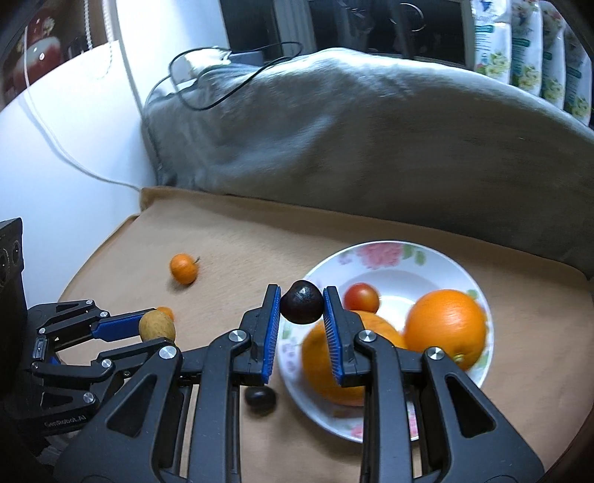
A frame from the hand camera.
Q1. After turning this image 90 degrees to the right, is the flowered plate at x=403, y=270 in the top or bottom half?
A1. Bottom

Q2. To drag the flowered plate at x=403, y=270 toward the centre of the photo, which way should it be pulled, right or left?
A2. Left

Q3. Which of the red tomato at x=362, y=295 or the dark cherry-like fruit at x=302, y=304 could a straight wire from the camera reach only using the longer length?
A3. The red tomato

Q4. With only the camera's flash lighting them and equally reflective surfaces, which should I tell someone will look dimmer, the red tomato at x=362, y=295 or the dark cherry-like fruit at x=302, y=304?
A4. The red tomato

